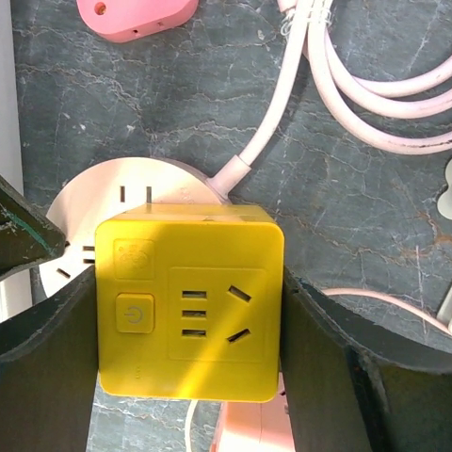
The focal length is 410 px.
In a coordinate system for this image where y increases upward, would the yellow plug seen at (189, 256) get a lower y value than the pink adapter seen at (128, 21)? yes
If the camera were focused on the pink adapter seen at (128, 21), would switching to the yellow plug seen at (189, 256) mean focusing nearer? yes
